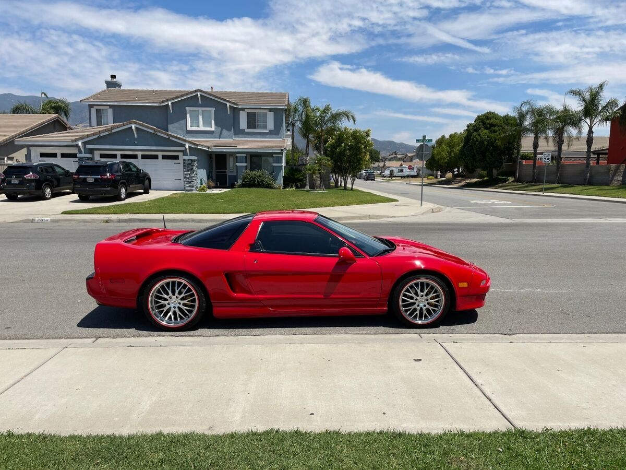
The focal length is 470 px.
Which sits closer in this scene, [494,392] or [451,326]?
[494,392]

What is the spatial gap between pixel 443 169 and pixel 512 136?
25.2 metres

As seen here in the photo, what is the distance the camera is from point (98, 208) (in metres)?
18.4

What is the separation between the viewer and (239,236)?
521 cm

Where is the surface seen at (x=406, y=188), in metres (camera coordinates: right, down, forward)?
(8.99, -4.43, 44.78)

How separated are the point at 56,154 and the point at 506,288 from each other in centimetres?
2850

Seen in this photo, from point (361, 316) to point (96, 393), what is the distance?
9.91ft

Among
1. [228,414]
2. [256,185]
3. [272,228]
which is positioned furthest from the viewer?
[256,185]

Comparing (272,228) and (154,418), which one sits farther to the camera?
(272,228)

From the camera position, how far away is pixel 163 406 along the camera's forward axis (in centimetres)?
346

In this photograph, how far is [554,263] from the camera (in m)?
8.78

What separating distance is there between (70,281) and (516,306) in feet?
21.7

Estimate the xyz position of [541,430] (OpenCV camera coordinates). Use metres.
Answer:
(1.54, 1.31, 3.13)

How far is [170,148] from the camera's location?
27297 millimetres

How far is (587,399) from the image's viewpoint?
3549 millimetres

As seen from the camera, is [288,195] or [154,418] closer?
[154,418]

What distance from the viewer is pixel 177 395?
11.9ft

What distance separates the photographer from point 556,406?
3457mm

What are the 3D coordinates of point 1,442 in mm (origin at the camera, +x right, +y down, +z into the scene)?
(-1949, 1297, 2916)

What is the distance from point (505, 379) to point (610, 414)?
2.52 ft

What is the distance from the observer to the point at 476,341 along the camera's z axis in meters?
4.76

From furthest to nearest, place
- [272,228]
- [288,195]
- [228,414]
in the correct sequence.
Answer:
[288,195]
[272,228]
[228,414]

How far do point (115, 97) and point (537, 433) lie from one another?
1386 inches
